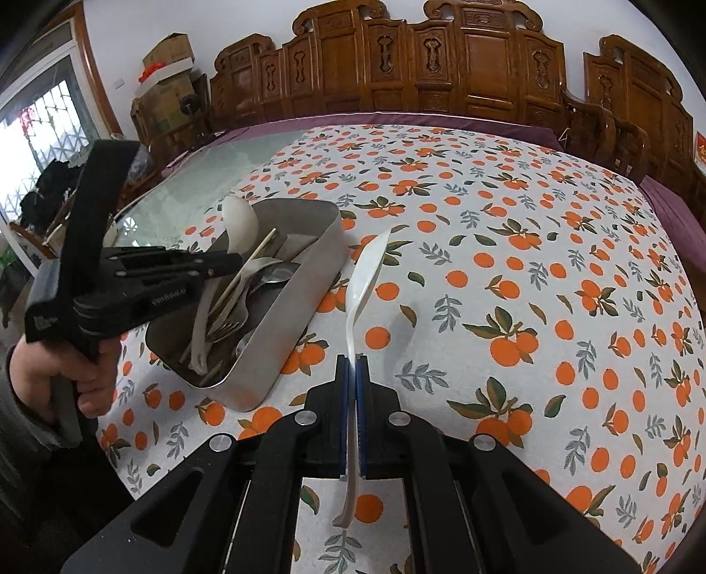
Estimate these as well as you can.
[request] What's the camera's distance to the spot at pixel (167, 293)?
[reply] 12.5 cm.
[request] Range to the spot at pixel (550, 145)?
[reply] 66.1 cm.
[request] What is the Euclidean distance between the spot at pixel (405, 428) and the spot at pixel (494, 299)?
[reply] 18.7 cm.
